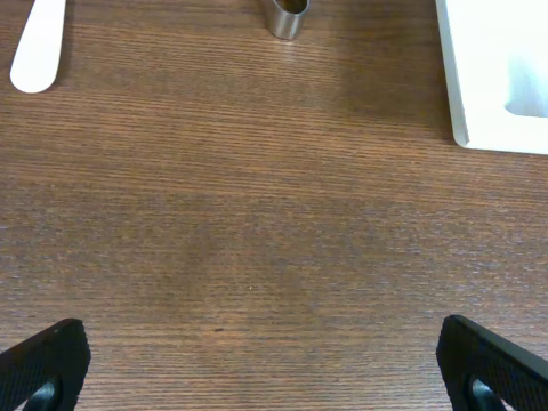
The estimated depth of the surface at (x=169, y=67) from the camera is 201 mm.
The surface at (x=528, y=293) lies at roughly 185 mm from the camera.
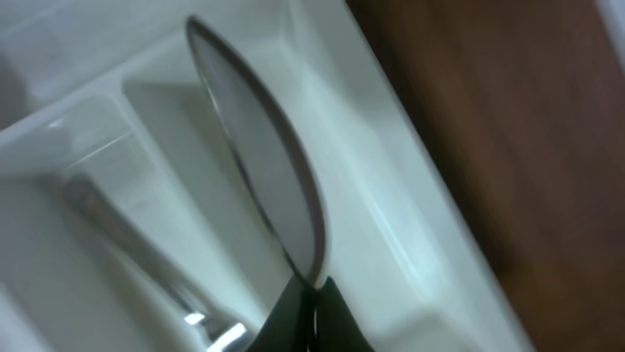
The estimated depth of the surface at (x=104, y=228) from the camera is 201 mm.
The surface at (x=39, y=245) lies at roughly 179 mm from the camera.
